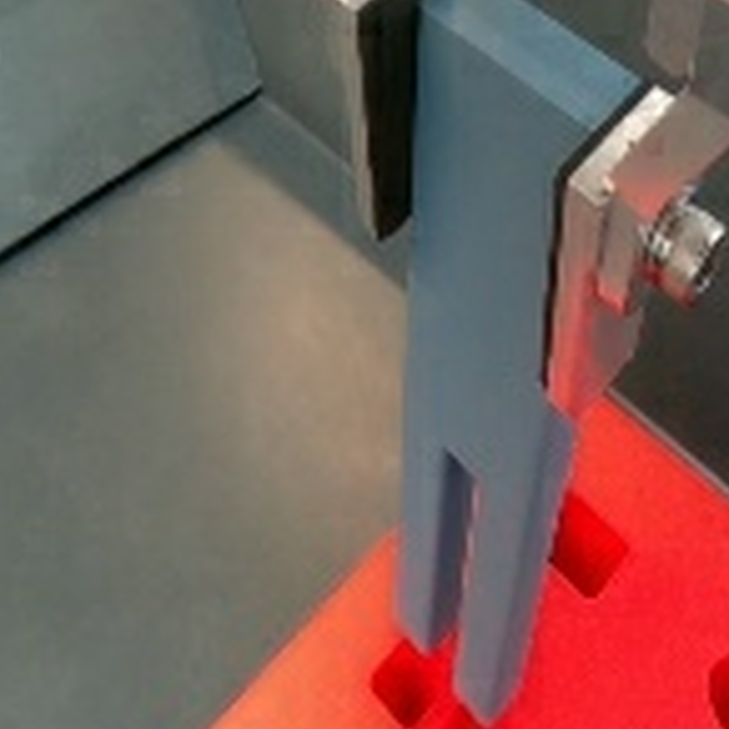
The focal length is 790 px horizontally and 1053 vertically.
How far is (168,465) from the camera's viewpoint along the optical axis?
0.35 metres

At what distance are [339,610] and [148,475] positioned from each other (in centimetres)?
13.1

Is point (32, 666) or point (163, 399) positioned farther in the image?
point (163, 399)

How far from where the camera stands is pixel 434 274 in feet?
0.51

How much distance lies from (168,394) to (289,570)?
96 mm

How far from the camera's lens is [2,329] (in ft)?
1.32

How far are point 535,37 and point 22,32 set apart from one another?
39.2 centimetres

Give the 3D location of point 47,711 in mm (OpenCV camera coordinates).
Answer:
(-115, 96, 293)

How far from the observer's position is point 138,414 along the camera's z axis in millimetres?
368

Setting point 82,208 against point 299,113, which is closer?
point 82,208

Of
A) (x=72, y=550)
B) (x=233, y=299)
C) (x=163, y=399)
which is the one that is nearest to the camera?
(x=72, y=550)

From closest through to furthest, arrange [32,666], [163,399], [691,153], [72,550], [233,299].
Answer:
[691,153]
[32,666]
[72,550]
[163,399]
[233,299]

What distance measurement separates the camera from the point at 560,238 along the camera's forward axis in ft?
0.39

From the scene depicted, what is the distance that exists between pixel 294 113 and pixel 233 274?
0.357 feet

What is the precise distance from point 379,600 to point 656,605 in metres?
0.09

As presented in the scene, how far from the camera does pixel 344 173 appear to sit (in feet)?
1.50

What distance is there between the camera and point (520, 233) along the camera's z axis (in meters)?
0.13

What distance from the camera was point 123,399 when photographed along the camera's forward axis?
0.37 meters

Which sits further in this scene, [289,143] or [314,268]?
[289,143]

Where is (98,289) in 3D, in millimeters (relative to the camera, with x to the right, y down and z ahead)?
(-134, -28, 415)

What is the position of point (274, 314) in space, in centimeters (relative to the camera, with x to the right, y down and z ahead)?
(-4.4, -1.8, 39.8)

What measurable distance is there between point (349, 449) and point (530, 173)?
0.755ft

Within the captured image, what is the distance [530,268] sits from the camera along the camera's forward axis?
135 mm
